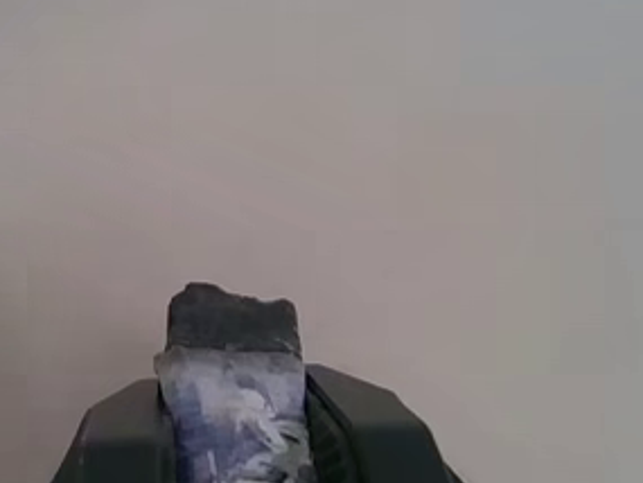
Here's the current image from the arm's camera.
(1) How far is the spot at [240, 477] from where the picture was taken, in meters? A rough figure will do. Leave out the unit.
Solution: 0.07
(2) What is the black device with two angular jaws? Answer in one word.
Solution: Gripper
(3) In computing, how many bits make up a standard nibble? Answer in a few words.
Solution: Four bits
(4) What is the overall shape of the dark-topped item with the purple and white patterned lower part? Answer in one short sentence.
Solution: It is roughly a rectangular block with an uneven top edge.
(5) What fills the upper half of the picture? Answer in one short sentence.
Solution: It is a plain, pale pinkish-grey surface.
